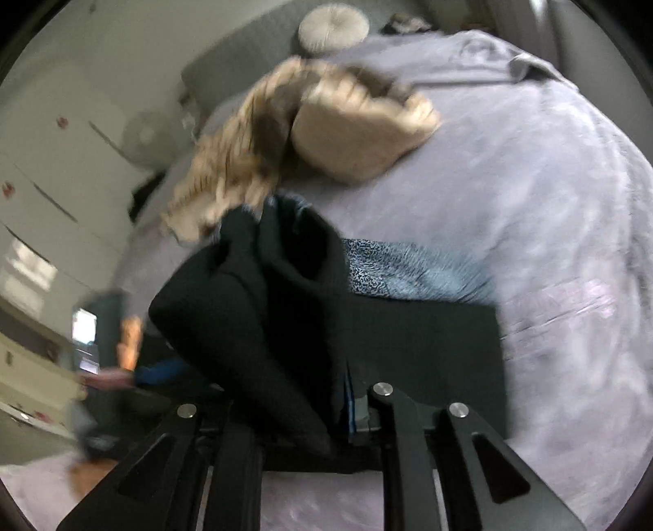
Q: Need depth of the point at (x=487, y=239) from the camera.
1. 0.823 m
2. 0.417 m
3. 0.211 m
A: 3.
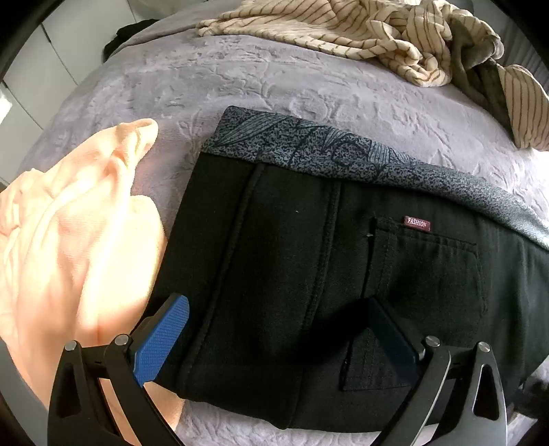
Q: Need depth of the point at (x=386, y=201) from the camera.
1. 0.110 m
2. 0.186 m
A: 1.
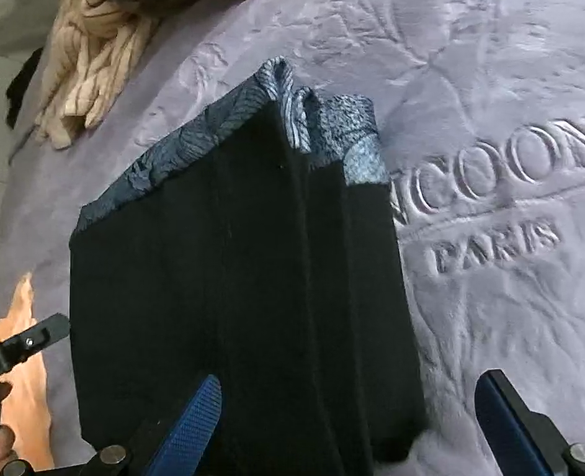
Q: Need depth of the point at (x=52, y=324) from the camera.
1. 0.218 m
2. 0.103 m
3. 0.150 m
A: 1.
